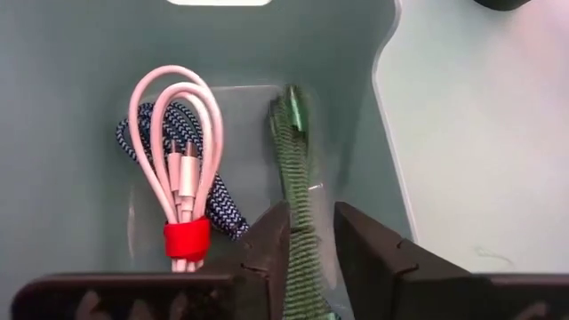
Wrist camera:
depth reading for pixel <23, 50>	0.10 meters
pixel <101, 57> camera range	0.13 meters
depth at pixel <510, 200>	0.22 meters
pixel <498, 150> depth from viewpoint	0.23 meters
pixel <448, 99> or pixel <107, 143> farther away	pixel <448, 99>
